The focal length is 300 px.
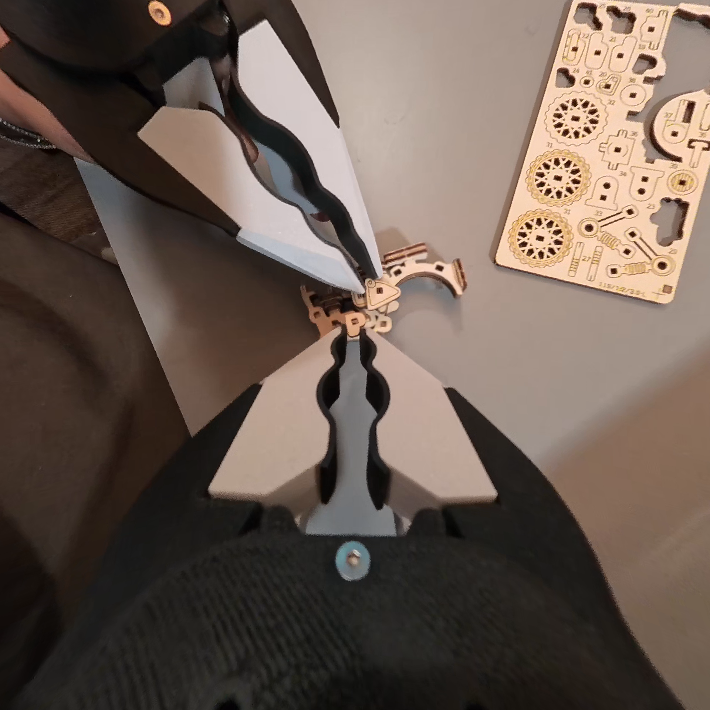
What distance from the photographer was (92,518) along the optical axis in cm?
18.0

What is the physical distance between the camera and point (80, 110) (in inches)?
3.58

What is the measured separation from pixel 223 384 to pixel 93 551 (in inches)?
4.81

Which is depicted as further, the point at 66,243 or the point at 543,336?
the point at 66,243

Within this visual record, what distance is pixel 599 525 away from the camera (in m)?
0.155

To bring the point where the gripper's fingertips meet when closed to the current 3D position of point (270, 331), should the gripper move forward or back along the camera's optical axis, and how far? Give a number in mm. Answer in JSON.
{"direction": "forward", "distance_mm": 37}

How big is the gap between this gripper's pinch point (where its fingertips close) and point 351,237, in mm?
43

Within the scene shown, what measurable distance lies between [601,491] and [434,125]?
23.0cm

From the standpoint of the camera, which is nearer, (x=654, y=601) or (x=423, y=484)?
(x=423, y=484)

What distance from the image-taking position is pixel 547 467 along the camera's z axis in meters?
0.161

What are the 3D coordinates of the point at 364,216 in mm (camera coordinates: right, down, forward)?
(4, -63, 136)

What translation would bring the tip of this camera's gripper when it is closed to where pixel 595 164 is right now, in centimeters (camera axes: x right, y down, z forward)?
(13.5, -9.3, 1.5)

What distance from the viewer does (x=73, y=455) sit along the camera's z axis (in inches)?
7.08

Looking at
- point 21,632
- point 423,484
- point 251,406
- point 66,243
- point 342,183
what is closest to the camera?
point 423,484

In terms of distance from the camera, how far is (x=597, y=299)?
0.538 ft

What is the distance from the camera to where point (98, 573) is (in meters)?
0.052

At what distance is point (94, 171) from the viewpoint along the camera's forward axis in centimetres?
21.6

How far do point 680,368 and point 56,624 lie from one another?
359mm

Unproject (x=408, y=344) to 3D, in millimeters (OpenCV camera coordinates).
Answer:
(32, -6, 177)

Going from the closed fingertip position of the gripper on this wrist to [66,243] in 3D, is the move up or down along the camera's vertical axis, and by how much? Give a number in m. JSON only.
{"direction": "up", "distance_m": 0.069}

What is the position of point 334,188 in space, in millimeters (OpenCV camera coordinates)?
(-9, -71, 127)

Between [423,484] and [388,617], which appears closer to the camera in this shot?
[388,617]

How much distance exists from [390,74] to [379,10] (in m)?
0.047

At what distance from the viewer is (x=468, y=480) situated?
67 mm

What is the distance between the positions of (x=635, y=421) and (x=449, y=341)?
0.104m

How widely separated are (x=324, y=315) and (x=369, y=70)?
167 mm

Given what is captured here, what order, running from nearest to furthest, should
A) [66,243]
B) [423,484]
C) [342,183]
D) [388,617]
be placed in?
[388,617]
[423,484]
[342,183]
[66,243]
